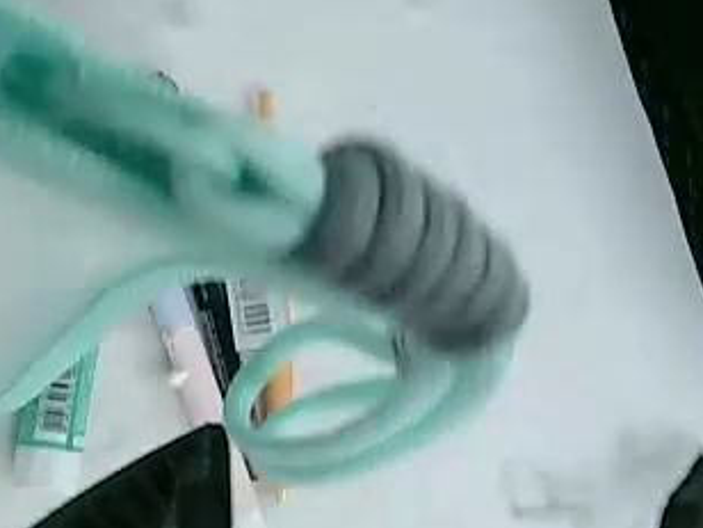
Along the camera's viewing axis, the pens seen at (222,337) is 34.9cm out.
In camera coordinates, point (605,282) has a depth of 47.2cm.
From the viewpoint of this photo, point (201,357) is 34.3cm away.
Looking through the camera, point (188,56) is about 35.7cm away.
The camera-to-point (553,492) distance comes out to 43.6cm.
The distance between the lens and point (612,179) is 48.4cm.
